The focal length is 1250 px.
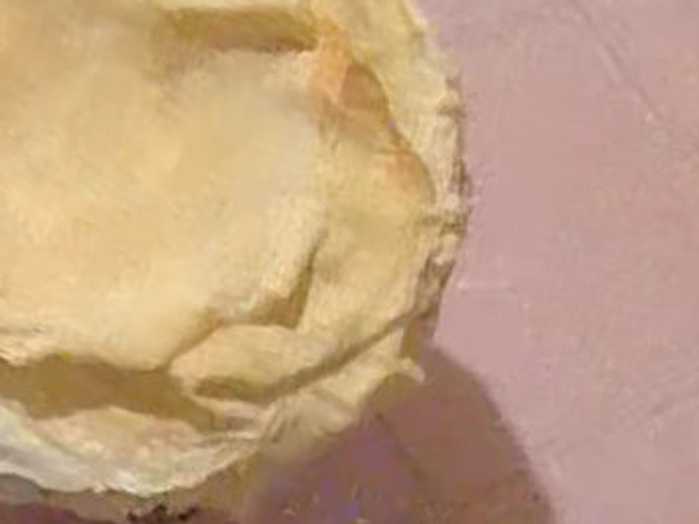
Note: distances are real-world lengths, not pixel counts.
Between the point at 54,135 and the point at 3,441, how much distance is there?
21.7 centimetres

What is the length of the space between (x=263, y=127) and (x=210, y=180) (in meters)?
0.053

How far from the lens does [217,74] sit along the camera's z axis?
882 millimetres

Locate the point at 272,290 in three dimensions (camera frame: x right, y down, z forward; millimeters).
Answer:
(-51, 19, 828)

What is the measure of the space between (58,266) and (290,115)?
7.61 inches

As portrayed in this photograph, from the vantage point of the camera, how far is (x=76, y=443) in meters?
0.790

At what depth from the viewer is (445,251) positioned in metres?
0.858

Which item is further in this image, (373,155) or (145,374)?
(373,155)

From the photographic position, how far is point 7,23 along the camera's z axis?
2.910 ft

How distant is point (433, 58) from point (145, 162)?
0.211 m

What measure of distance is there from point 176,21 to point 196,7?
1.8 cm

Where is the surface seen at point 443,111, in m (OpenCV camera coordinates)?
(0.063, -0.103, 0.870)

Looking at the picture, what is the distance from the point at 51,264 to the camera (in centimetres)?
81.8

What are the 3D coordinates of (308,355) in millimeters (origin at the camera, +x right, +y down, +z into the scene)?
(-26, 60, 809)

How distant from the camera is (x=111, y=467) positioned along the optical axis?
0.793 m

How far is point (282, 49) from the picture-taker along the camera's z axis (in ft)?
2.890

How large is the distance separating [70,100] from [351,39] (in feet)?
0.661

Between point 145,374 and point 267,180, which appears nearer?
point 145,374

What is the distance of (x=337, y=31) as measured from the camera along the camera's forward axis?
0.877 metres

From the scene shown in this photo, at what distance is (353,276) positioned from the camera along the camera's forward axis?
0.837 meters
